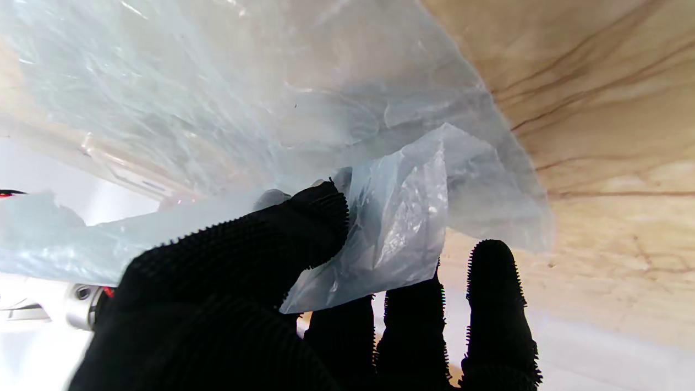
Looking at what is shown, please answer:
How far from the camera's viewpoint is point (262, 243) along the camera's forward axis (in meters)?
0.07

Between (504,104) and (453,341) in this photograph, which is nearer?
(504,104)

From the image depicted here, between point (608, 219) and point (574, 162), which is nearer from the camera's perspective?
point (574, 162)

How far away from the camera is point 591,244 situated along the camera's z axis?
14.6cm

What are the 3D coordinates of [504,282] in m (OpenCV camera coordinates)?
(0.062, 0.035, 0.118)

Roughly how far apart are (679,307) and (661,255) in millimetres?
108

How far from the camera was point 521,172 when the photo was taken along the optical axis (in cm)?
10.8

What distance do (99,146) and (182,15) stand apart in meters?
0.30

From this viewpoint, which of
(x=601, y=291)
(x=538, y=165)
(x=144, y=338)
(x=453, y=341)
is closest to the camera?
(x=144, y=338)

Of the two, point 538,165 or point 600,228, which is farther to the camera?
point 600,228

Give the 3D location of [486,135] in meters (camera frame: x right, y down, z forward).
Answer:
(0.043, -0.019, 0.095)

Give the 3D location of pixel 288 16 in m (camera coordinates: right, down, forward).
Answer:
(-0.015, -0.045, 0.077)

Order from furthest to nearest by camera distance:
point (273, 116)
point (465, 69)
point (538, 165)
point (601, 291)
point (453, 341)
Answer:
point (453, 341)
point (601, 291)
point (273, 116)
point (538, 165)
point (465, 69)

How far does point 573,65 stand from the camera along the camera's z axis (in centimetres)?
6.5

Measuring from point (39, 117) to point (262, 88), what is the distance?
35.2 centimetres

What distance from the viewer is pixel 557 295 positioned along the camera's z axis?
28.2 centimetres

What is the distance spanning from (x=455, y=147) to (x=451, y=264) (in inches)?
9.44

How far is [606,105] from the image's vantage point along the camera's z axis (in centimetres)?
7.1

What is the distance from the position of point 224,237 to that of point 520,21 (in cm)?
7.5

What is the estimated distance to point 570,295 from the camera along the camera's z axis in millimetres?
261

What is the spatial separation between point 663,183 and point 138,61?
195 mm

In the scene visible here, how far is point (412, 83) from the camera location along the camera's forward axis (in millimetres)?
86

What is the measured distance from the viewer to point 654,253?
0.13m
